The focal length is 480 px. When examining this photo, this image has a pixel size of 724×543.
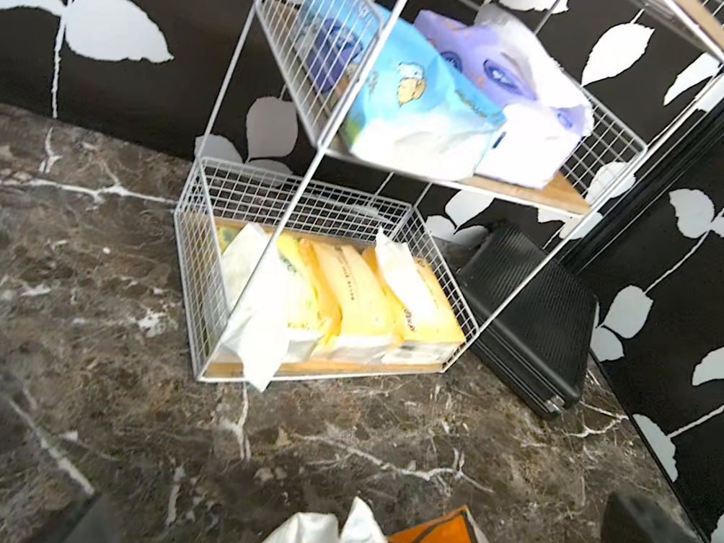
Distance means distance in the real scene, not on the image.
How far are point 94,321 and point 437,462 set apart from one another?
0.35m

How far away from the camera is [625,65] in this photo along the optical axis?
693 mm

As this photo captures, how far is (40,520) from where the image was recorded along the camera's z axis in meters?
0.31

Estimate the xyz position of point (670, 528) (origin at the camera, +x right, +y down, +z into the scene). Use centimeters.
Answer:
(5.0, 3.9, 8.0)

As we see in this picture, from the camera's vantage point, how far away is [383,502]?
1.460ft

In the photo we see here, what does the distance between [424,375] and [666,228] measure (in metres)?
0.57

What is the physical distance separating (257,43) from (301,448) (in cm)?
42.1

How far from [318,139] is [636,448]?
68.0cm

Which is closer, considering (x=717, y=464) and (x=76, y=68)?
(x=76, y=68)

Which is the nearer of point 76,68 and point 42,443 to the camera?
point 42,443

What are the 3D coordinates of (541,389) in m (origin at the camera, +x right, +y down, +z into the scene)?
(0.229, 0.139, 0.624)

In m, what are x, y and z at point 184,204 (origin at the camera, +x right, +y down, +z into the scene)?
(-0.193, -0.070, 0.527)

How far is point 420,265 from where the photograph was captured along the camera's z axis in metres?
0.60

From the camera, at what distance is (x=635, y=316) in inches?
34.49

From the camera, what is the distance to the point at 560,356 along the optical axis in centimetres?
64.2

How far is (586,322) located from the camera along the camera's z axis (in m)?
0.75

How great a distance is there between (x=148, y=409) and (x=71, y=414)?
53mm

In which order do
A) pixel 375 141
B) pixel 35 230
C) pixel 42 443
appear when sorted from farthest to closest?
pixel 35 230 → pixel 42 443 → pixel 375 141

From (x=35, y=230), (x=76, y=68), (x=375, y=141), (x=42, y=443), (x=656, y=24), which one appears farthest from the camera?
(x=656, y=24)

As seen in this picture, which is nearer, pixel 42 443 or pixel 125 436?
pixel 42 443

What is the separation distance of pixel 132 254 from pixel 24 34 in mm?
253

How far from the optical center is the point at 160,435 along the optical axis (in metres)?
0.38

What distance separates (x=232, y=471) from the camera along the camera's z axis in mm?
393
